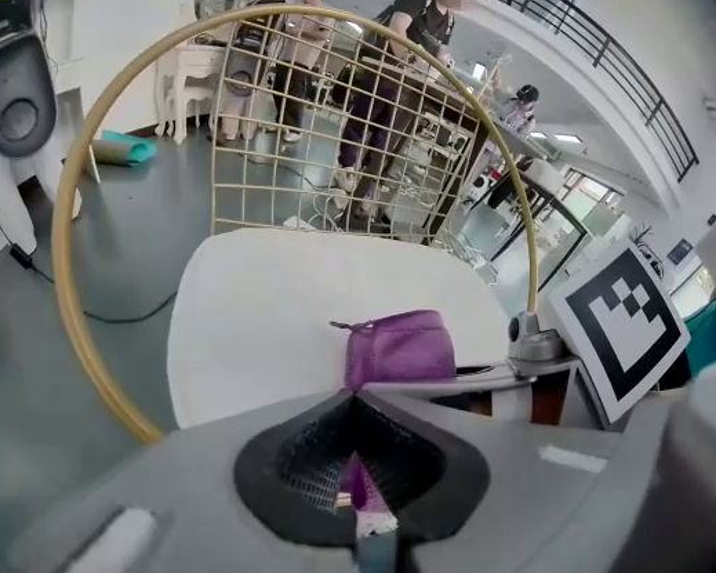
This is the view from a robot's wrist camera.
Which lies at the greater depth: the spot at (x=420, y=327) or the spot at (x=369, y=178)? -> spot at (x=369, y=178)
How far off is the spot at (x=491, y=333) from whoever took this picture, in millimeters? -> 274
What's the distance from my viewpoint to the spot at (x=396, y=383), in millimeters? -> 129
